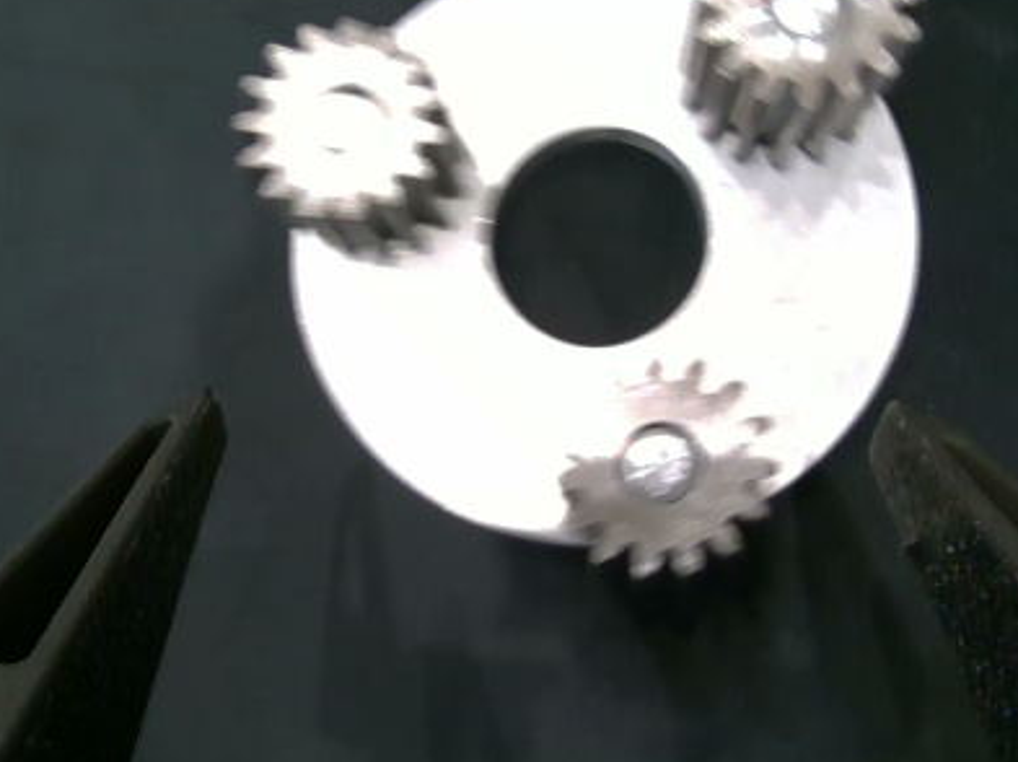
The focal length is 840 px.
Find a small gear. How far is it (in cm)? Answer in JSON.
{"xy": [356, 151], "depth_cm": 17.1}
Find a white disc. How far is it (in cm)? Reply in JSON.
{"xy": [470, 397], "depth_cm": 18.9}
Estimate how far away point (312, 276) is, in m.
0.20
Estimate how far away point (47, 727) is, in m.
0.07
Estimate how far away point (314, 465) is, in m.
0.20
